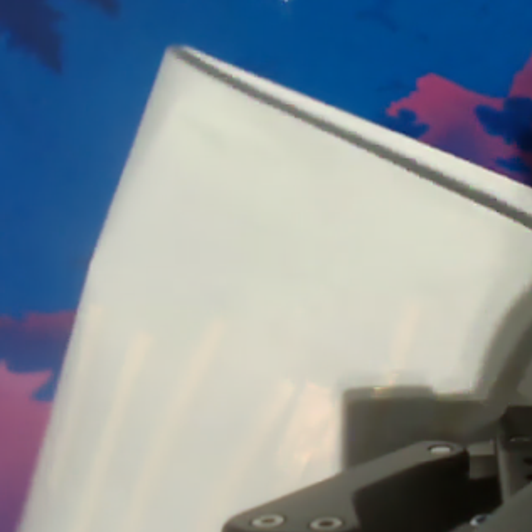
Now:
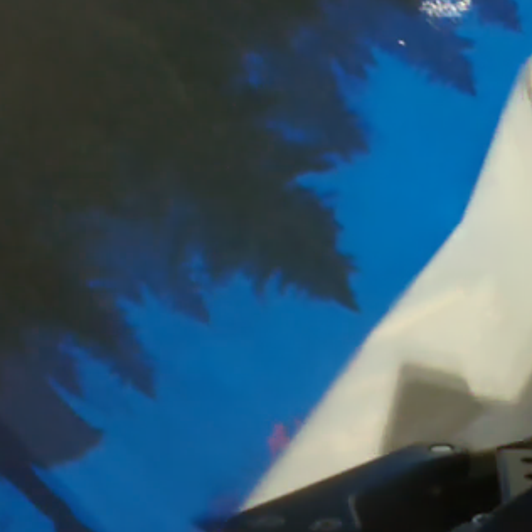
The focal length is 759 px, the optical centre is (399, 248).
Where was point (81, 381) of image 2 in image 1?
out of view
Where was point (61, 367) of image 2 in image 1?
out of view
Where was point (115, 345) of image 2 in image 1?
out of view
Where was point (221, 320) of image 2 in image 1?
out of view
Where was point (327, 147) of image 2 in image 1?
out of view
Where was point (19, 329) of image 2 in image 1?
out of view
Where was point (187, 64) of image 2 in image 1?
out of view
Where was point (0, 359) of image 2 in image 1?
out of view
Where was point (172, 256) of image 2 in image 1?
out of view
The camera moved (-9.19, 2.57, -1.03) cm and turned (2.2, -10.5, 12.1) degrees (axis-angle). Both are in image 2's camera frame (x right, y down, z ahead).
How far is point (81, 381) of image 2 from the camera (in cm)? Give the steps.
Match in image 1: out of view, so can't triangulate
Depth by eye: about 30.3 cm
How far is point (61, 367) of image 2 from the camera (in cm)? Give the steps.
Match in image 1: out of view, so can't triangulate
Depth by eye: about 30.3 cm
